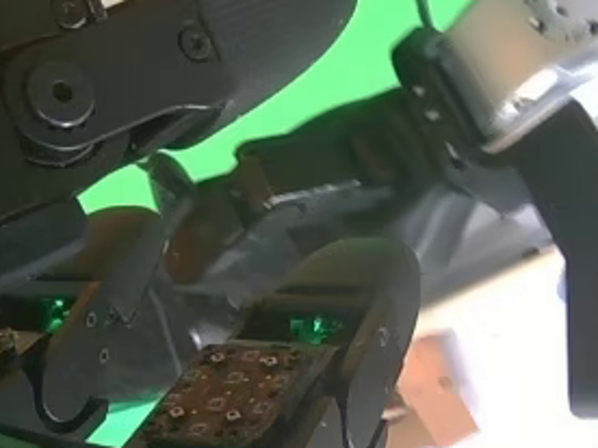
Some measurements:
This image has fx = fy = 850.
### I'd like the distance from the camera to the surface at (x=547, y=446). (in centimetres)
Somewhere near 241.8 centimetres.

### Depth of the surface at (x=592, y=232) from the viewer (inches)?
About 10.6 inches.

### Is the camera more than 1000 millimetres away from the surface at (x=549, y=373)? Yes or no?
yes

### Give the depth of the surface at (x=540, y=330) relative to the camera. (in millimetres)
That's 2388 millimetres.

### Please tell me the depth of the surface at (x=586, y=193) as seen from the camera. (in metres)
Roughly 0.271 metres from the viewpoint.

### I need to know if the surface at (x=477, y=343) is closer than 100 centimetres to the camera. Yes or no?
no

